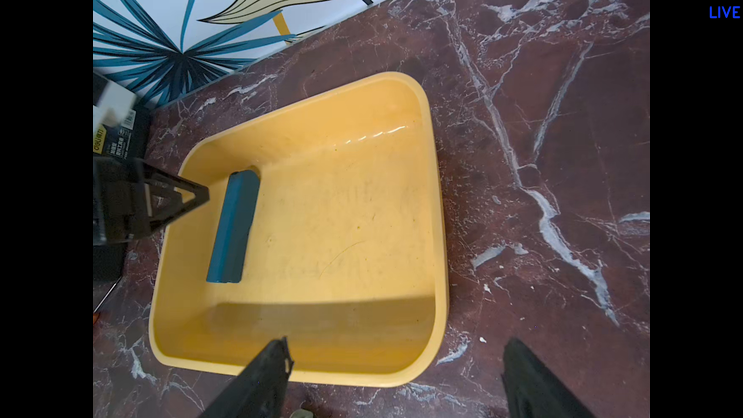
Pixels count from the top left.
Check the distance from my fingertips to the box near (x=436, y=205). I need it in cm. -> 13.4 centimetres
